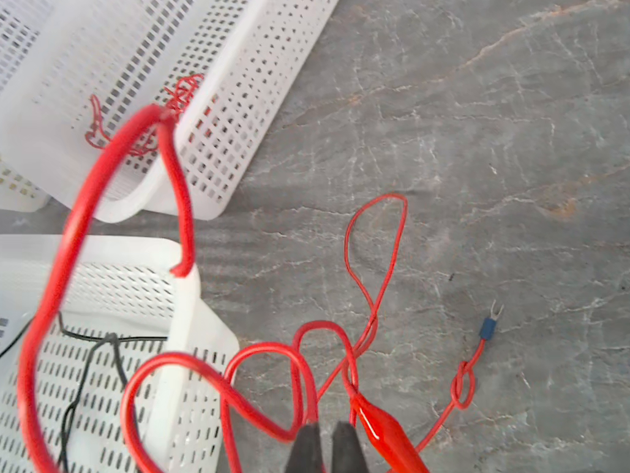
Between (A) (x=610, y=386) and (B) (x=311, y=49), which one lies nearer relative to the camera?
(A) (x=610, y=386)

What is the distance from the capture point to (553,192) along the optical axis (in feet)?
0.84

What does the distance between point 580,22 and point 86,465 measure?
1.588 ft

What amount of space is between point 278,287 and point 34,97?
0.32m

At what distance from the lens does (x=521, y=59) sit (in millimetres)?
293

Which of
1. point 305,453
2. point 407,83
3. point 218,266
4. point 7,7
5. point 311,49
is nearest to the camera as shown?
point 305,453

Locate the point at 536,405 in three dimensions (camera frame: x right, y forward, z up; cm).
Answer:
(12.0, 22.5, -8.4)

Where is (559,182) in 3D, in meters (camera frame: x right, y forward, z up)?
(0.154, 0.255, 0.033)

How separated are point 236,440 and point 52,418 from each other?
189 millimetres

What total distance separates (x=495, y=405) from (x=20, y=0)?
29.67 inches

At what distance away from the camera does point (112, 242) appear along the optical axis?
0.841 ft

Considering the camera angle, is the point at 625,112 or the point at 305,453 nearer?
the point at 305,453

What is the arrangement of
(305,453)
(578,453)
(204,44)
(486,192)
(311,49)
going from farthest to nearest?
1. (204,44)
2. (311,49)
3. (486,192)
4. (578,453)
5. (305,453)

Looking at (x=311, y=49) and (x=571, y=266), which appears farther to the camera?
(x=311, y=49)

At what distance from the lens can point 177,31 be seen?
1.565 ft

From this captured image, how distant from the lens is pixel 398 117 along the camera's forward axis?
0.32m

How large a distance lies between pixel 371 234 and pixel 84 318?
278 mm

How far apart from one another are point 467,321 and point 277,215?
0.17 metres

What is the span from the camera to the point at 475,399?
0.24m

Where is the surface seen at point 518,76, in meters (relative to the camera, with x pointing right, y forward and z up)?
(0.147, 0.290, 0.109)

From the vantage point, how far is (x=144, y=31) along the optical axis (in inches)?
18.00

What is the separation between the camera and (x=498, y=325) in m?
0.24

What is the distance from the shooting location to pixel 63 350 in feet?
1.28
